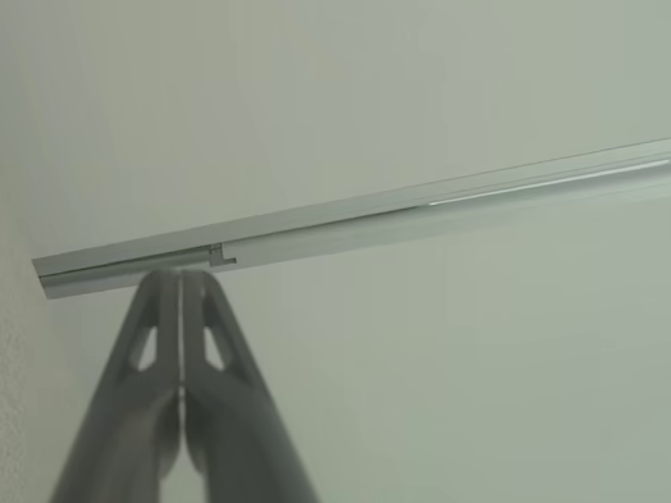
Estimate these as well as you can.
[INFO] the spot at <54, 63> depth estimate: 62.8cm
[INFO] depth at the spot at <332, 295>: 86.7cm
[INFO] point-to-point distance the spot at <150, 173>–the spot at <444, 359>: 50.3cm
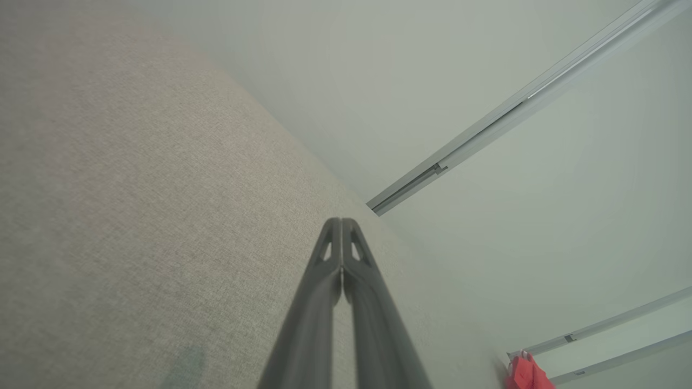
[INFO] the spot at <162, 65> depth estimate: 28.2cm
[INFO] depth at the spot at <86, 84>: 19.3cm
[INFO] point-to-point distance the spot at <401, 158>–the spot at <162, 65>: 59.0cm
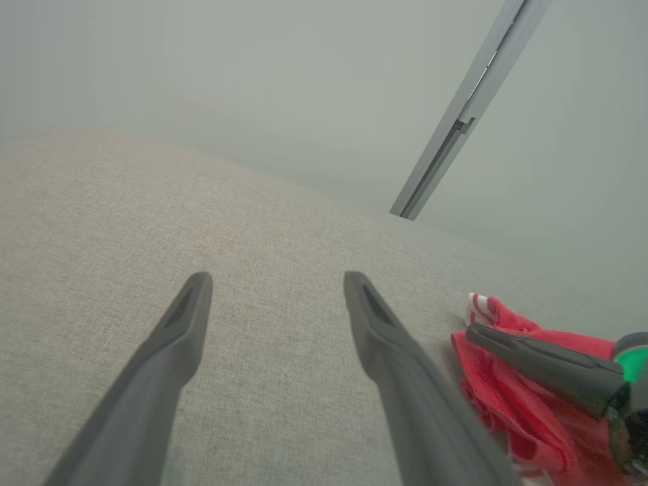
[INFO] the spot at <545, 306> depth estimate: 39.8cm
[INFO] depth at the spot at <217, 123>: 69.6cm
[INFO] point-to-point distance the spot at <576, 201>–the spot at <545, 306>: 57.0cm
